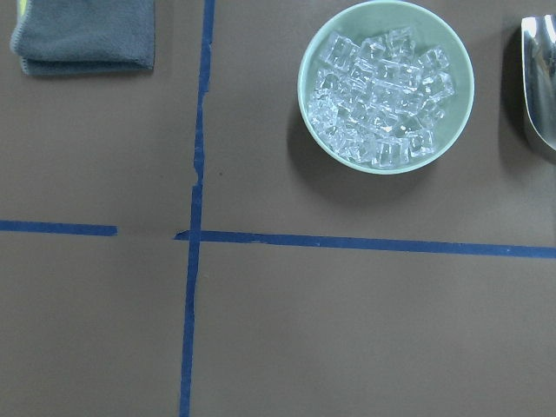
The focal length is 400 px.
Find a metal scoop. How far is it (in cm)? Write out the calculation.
Pixel: (537, 29)
Edge pixels: (538, 16), (538, 152)
Span in the image = 152 - 16 = 136 px
True span ≈ 12.3 cm
Distance = focal length × true span / span in the image = 400 × 12.3 / 136 = 36.2 cm
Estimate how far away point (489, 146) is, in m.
0.364
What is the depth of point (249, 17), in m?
0.371
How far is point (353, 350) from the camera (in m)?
0.365
